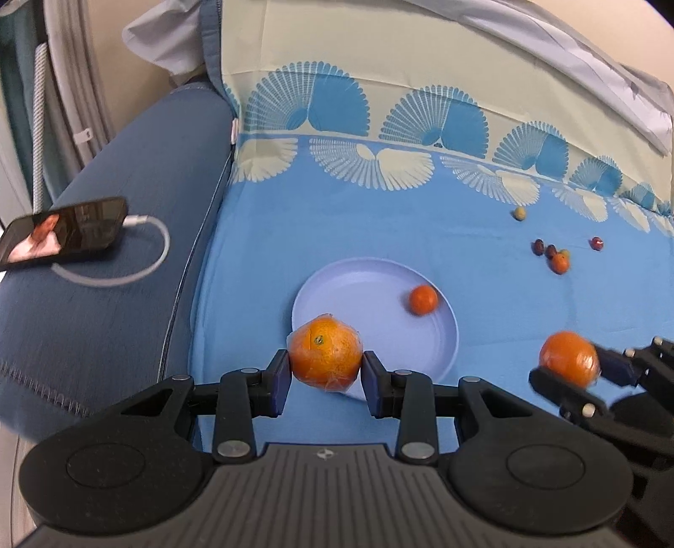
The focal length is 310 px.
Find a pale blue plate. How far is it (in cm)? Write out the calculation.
Position in the image: (371, 295)
Edge pixels: (306, 280), (458, 343)
Apparent size = sqrt((458 - 306)^2 + (343 - 280)^2) = 165 px
Actual size ≈ 20.5 cm
Depth = focal length * actual size / apparent size = 310 * 20.5 / 165 = 38.5 cm
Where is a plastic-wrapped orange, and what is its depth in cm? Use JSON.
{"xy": [325, 353], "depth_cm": 13.2}
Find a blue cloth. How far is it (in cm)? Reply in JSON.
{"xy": [485, 261], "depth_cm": 48.2}
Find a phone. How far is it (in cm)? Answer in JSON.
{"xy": [63, 234], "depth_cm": 21.7}
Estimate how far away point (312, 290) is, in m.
0.397
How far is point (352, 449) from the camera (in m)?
0.061
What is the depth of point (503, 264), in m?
0.482
